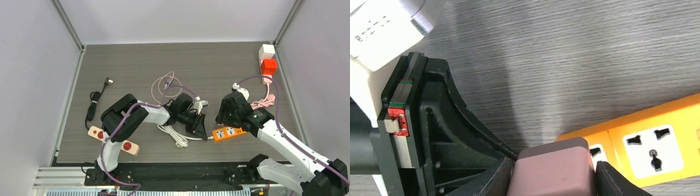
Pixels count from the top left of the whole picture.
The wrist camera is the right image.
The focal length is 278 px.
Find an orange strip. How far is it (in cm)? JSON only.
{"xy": [686, 137], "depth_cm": 18.4}
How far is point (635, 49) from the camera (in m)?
0.206
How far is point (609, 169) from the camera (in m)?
0.128
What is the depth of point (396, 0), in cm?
11.6
